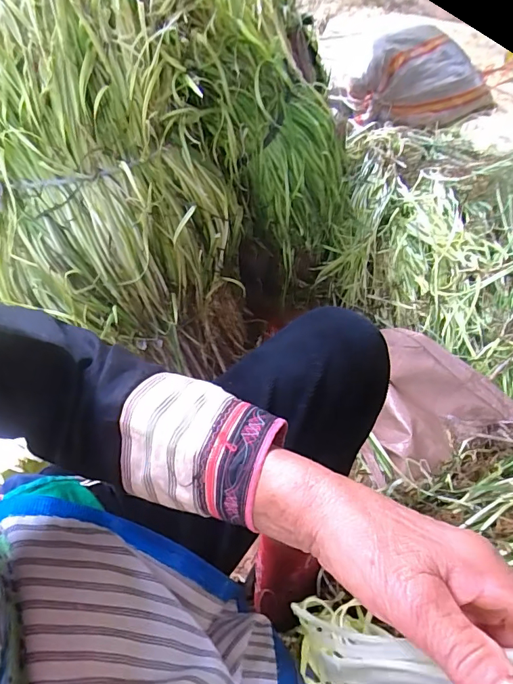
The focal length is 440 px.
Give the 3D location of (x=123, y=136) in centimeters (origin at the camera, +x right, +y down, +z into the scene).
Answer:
(-18.8, -29.0, 62.2)

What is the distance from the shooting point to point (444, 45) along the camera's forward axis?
134.1 cm

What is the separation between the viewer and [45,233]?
0.643 m

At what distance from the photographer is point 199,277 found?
0.764 meters

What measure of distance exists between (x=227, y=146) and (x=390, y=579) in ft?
2.369

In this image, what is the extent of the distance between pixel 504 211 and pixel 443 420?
46.7 centimetres

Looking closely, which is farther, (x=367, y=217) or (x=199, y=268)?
(x=367, y=217)

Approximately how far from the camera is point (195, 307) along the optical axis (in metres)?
0.801

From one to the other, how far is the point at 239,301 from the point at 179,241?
0.269 m

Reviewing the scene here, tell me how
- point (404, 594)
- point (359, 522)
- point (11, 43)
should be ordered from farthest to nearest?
point (11, 43) → point (359, 522) → point (404, 594)

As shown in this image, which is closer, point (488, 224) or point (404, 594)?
point (404, 594)

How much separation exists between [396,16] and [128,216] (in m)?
2.129

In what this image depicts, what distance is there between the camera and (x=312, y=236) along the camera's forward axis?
0.905 metres

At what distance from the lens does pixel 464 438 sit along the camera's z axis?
795 mm

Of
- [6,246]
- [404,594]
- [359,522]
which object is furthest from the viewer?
[6,246]

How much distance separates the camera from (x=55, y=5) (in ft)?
1.790

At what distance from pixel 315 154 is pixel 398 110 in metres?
0.704

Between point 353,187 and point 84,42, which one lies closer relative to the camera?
point 84,42

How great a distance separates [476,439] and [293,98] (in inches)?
27.26

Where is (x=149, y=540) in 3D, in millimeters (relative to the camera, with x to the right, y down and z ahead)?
(-91, 170, 378)

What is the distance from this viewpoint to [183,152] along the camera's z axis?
67.4 centimetres

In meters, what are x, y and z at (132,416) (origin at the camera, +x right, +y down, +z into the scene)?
(-0.074, 0.045, 0.265)

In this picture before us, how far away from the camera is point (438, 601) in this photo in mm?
183
